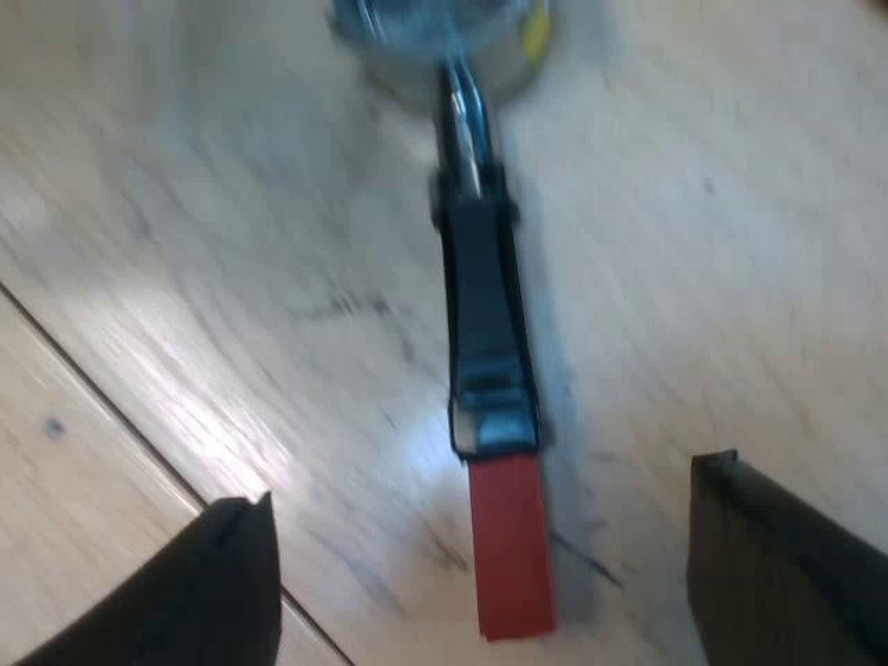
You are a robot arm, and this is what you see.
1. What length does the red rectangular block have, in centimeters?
close to 4.7 cm
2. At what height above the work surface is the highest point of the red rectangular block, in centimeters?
It reaches 2.8 cm.
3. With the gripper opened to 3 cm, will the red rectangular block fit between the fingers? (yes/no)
Yes.
